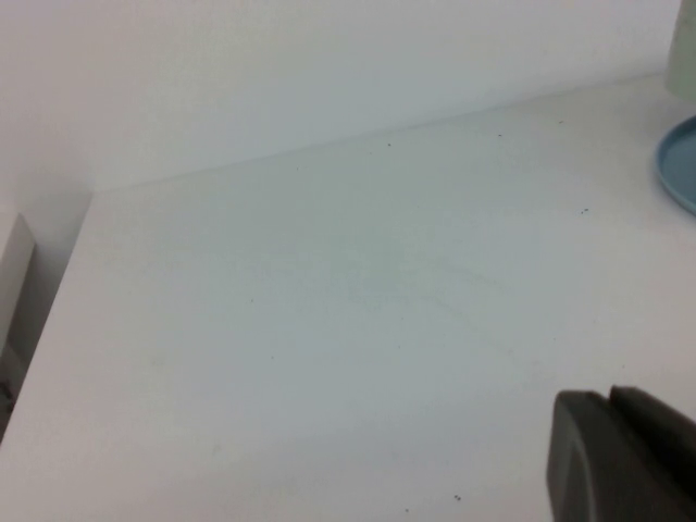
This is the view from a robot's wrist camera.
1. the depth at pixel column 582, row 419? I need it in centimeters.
Roughly 10.1 centimeters from the viewpoint.
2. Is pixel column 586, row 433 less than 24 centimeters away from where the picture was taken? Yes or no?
yes
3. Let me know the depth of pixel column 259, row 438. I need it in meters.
Around 0.367 meters.
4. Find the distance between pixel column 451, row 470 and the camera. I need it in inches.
Pixel column 451, row 470 sits about 13.0 inches away.
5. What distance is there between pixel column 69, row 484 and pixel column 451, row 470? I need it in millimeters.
roughly 209 millimeters
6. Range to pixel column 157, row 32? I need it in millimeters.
I'd say 540 millimeters.
